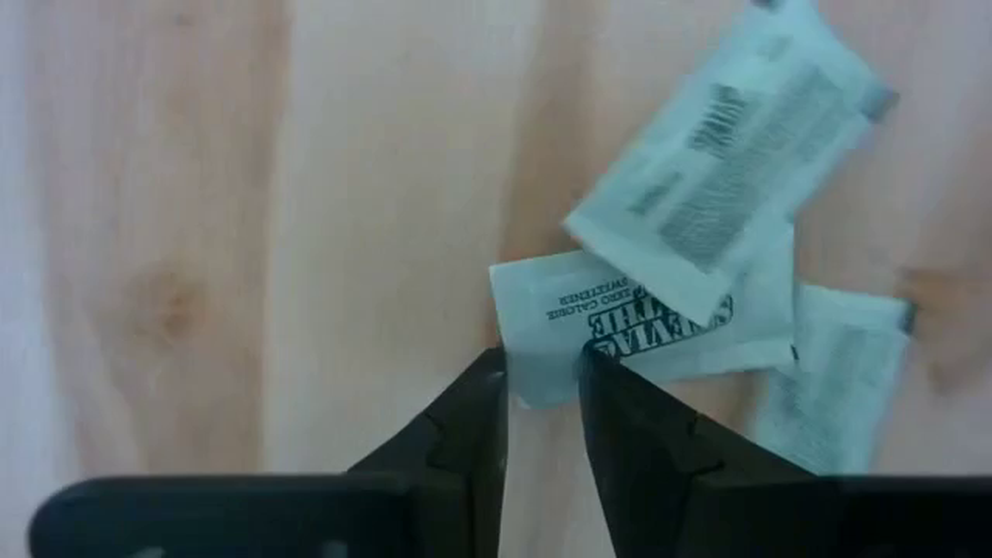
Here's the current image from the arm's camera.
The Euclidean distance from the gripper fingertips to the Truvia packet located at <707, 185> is 5.0 centimeters.
